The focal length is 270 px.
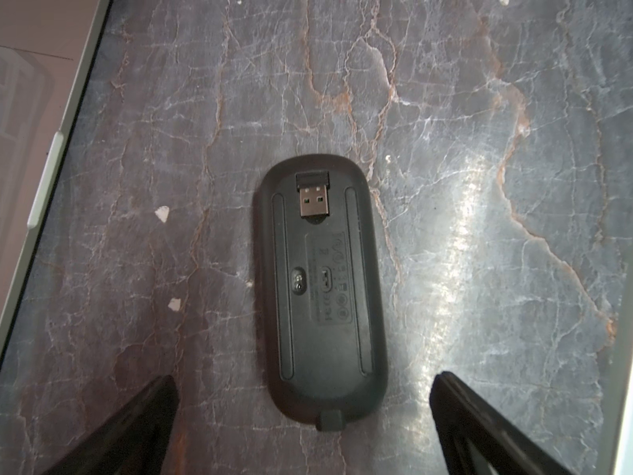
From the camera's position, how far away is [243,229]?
14.5 centimetres

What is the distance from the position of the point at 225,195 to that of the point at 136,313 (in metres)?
0.08

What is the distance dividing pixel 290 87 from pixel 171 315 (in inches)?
5.35

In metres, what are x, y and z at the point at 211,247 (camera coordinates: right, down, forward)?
(-0.059, 0.005, 0.145)

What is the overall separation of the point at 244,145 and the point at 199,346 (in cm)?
10.6

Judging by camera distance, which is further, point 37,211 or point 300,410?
point 37,211

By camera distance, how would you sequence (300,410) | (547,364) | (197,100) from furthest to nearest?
1. (197,100)
2. (547,364)
3. (300,410)

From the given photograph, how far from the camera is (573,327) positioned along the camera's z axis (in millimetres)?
130

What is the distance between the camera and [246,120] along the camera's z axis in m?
0.15

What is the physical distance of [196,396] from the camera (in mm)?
138

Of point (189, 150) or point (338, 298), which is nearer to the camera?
point (338, 298)

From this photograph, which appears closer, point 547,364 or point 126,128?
point 547,364

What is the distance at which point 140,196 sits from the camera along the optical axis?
15.0 cm

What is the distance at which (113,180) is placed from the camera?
0.499ft

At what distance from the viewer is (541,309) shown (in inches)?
5.20

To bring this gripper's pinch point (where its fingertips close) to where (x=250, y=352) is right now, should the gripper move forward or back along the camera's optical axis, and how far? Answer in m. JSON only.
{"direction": "forward", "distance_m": 0.043}

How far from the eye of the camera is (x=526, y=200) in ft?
0.45

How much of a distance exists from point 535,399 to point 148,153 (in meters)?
0.23

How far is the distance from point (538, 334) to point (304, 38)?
188 mm

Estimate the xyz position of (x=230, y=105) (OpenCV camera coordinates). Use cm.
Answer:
(-5.0, -7.1, 15.2)

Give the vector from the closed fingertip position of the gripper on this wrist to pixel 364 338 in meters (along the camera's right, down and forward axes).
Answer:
(0.024, -0.011, 0.016)

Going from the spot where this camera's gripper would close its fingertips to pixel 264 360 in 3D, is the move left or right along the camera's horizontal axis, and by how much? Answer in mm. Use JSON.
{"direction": "left", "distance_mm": 23}

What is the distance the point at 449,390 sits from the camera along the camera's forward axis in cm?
8.8

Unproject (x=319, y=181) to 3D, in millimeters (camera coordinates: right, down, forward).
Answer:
(1, -23, 119)

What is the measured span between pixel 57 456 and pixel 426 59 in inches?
11.23

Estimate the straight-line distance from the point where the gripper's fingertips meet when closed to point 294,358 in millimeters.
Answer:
16

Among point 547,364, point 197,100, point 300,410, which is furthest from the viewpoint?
point 197,100
